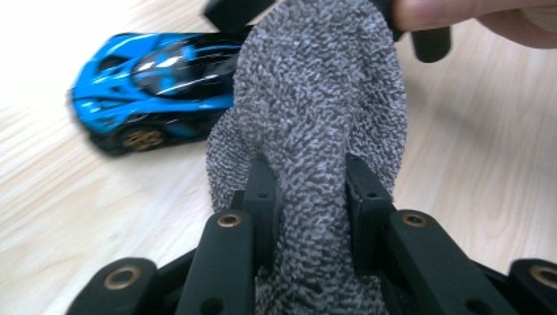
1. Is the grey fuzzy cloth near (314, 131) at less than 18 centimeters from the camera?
Yes
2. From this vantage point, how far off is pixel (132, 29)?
19.7 centimeters or so.
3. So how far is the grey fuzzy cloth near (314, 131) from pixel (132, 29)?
It comes to 18.3 centimeters.
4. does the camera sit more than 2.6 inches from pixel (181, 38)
Yes
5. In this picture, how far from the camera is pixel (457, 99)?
That's 22.3 centimeters.
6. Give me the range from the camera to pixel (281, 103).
Somewhere near 8.5 centimeters.
